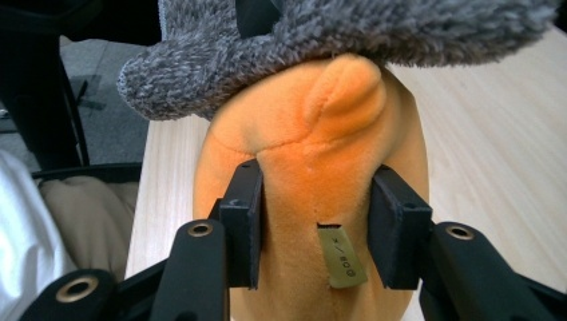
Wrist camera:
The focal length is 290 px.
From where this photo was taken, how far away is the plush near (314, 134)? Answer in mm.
Approximately 75 millimeters.
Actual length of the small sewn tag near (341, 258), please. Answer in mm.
I'd put the small sewn tag near (341, 258) at 18 millimeters.
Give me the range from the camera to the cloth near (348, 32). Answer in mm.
I'd say 81 millimeters.
